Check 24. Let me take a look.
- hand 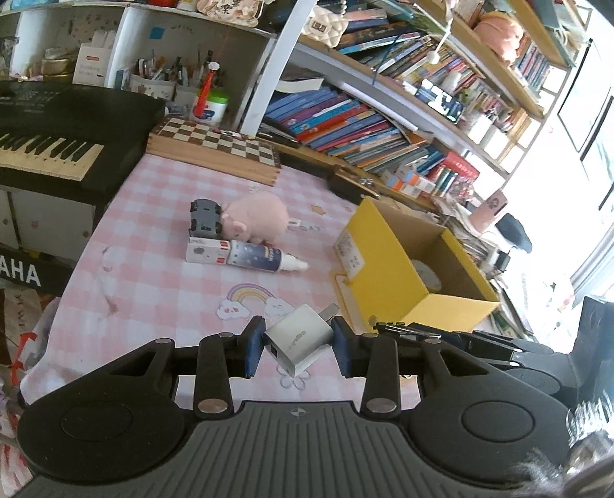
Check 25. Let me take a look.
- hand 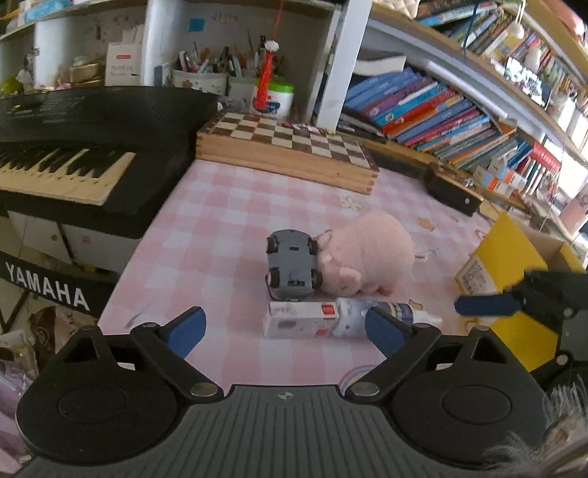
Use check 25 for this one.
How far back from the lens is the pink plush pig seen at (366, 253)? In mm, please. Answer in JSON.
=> {"value_mm": 229}
